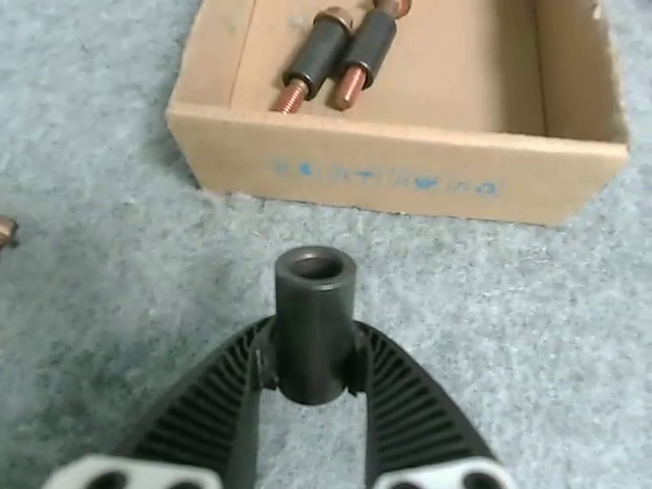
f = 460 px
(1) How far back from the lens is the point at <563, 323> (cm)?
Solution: 17.2
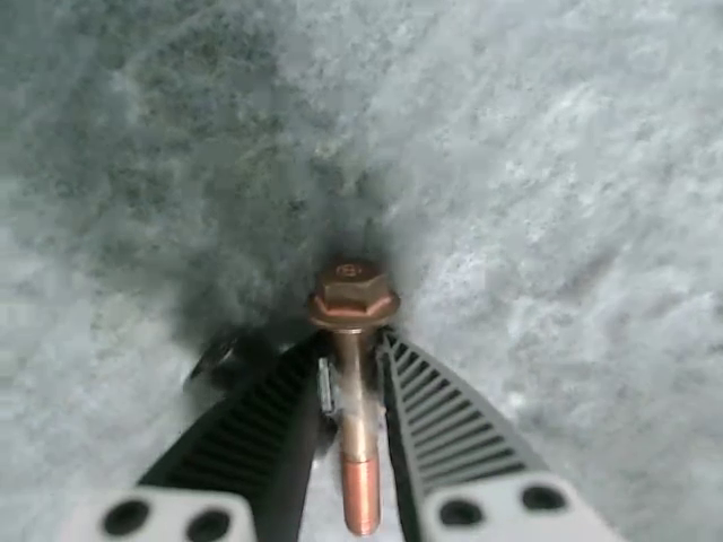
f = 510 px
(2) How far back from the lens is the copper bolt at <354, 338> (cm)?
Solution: 10.8
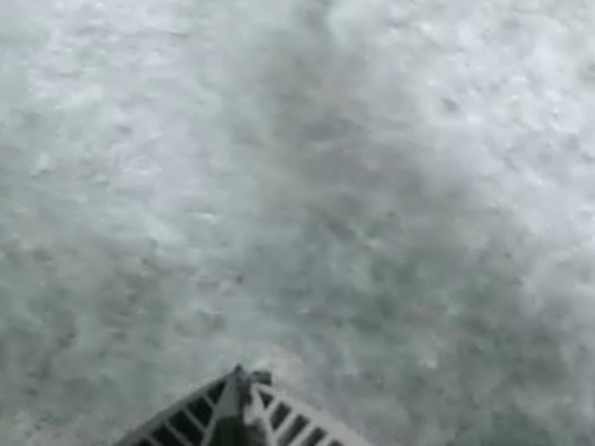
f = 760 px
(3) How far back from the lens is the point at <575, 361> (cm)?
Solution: 18.3
